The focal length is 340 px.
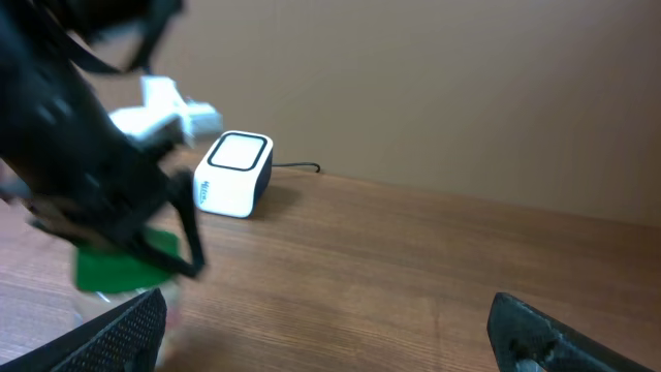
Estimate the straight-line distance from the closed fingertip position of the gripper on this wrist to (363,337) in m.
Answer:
0.245

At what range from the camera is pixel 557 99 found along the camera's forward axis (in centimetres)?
52.4

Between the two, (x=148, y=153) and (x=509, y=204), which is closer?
(x=148, y=153)

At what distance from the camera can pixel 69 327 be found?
0.289 metres

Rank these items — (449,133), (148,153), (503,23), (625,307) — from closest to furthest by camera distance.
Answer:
1. (148,153)
2. (625,307)
3. (503,23)
4. (449,133)

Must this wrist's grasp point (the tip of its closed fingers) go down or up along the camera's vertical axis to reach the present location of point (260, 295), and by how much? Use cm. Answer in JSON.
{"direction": "down", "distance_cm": 7.9}

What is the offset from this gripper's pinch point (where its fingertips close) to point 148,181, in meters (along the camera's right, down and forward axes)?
(-0.100, -0.037, 0.091)

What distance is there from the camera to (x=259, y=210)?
49.6 cm

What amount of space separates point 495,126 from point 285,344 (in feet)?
1.559

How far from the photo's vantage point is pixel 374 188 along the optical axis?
1.986ft

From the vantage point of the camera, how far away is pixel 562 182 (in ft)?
1.885

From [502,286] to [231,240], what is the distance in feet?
1.101

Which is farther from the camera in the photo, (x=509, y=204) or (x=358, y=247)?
(x=509, y=204)

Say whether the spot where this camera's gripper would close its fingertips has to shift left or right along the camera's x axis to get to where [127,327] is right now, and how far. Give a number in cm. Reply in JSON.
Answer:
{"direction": "left", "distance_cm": 4.6}

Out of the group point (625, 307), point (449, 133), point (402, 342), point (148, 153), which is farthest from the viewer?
point (449, 133)

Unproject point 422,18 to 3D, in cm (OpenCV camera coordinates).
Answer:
(14.6, -25.5, 51.0)

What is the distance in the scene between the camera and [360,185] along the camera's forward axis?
1.995 ft

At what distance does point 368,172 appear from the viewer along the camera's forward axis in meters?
0.630

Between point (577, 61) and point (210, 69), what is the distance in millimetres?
597

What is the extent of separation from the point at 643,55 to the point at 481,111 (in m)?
0.225

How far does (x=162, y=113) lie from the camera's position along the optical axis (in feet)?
0.754

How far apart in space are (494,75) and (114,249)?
55.2 centimetres

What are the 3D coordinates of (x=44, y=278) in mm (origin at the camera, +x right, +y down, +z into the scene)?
(-286, 95, 336)

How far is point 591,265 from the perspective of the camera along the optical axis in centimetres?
45.9

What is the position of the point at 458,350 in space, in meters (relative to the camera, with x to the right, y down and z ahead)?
(0.121, 0.154, 0.309)

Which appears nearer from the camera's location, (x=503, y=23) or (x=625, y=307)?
(x=625, y=307)

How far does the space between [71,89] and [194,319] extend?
0.223 metres
